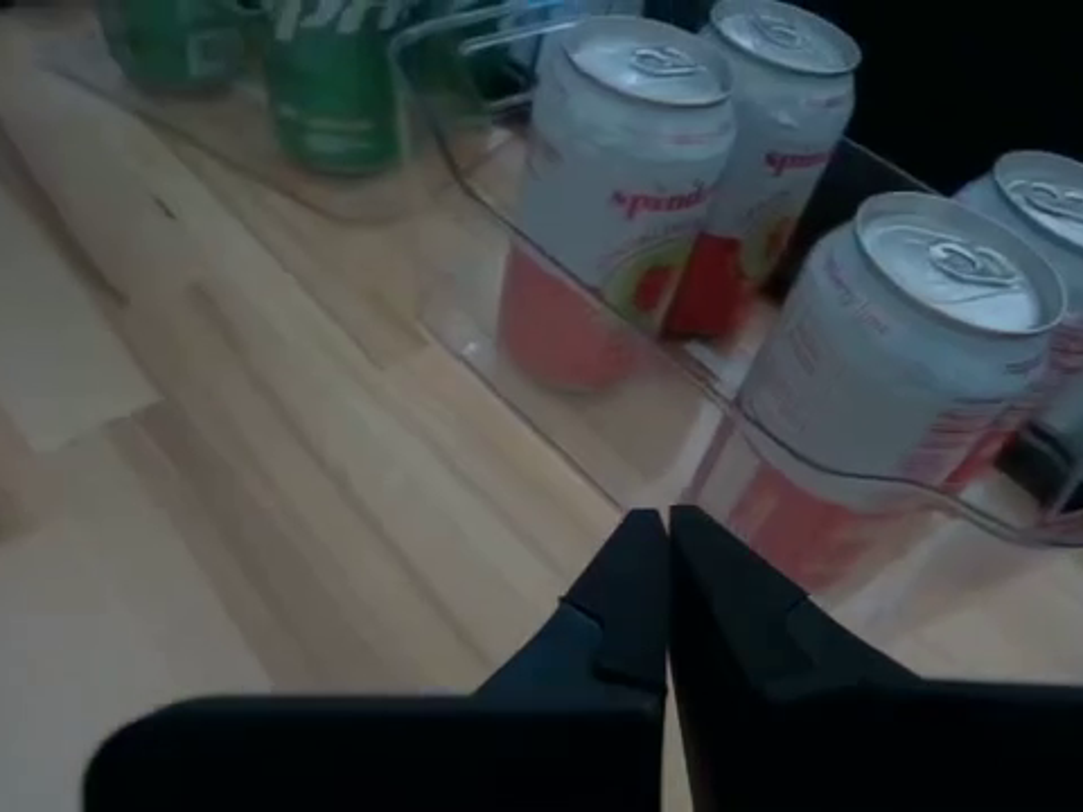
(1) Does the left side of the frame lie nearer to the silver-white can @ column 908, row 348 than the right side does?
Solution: no
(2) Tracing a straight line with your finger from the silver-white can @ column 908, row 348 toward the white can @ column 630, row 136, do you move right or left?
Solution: left
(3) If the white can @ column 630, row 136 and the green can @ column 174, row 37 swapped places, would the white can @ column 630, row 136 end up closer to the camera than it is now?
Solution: no
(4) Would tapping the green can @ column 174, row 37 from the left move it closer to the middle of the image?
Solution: yes
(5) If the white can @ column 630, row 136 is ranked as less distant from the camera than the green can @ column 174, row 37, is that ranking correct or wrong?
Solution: correct
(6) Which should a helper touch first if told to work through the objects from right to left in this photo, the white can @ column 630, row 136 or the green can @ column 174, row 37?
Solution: the white can
